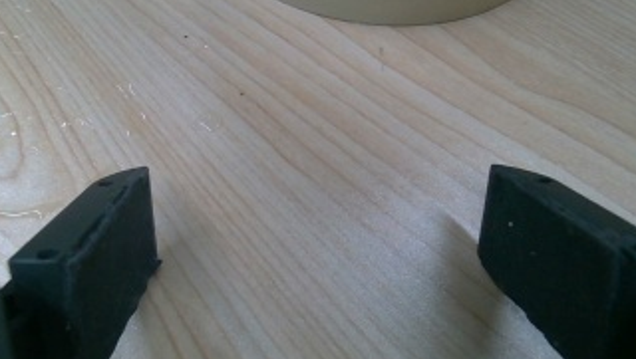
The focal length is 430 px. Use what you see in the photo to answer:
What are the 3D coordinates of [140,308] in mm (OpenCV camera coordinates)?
(-40, 29, 95)

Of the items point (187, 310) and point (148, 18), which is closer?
point (187, 310)

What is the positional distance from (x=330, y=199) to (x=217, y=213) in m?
0.029

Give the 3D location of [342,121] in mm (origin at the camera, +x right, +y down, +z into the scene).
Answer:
(7, -16, 122)

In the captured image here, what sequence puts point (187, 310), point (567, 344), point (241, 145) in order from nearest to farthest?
point (567, 344) < point (187, 310) < point (241, 145)

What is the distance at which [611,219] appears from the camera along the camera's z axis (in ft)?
0.227

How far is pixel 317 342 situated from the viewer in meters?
0.095

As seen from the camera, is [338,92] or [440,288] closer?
[440,288]

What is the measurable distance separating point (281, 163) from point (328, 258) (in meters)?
0.028

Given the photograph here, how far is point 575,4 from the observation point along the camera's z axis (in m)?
0.149

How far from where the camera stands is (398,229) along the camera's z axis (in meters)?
0.109

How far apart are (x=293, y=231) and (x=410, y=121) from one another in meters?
0.046

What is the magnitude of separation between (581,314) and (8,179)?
12.7 cm

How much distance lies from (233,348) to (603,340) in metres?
0.066

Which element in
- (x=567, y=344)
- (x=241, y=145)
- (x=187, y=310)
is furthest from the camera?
(x=241, y=145)

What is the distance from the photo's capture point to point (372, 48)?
0.441 feet

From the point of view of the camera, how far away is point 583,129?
12.6cm

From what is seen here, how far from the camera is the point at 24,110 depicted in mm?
116

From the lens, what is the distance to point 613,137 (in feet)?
0.410

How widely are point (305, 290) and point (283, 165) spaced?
0.108 feet

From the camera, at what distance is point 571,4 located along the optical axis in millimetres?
149

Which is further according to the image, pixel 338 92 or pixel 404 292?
pixel 338 92

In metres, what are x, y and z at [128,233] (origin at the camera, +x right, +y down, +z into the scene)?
(-0.033, 0.009, 0.073)
